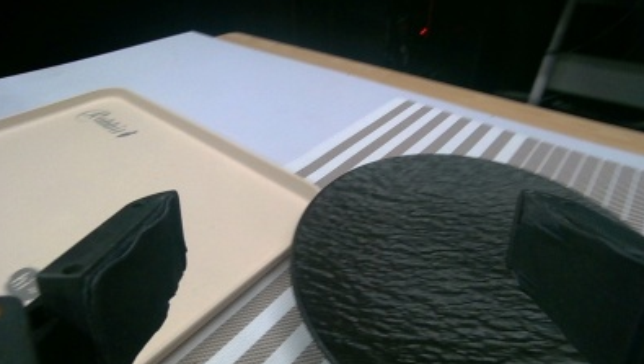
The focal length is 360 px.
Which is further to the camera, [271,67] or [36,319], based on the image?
[271,67]

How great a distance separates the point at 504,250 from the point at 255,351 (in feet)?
0.536

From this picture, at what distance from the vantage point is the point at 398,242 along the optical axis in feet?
0.767

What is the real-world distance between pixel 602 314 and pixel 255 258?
0.641ft

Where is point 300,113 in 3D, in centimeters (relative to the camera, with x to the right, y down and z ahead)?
(-2.5, -7.9, 40.9)

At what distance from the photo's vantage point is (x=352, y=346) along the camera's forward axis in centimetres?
16.8

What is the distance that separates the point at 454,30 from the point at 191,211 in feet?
5.939

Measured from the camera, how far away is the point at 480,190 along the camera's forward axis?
0.268 m

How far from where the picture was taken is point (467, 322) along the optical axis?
0.617ft

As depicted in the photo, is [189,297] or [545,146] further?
[545,146]

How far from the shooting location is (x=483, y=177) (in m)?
0.274

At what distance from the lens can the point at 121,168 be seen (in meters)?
0.317

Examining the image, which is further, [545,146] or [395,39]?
[395,39]

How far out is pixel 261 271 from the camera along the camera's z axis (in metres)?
0.214

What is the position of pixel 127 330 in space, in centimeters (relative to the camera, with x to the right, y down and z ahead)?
(-3.6, 2.8, 6.5)

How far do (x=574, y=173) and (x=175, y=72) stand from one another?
1.675 feet

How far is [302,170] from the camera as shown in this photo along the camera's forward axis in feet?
1.039

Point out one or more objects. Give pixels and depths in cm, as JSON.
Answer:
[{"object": "plate", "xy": [423, 255], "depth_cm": 22.5}, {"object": "mat", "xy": [269, 328], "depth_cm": 19.6}]
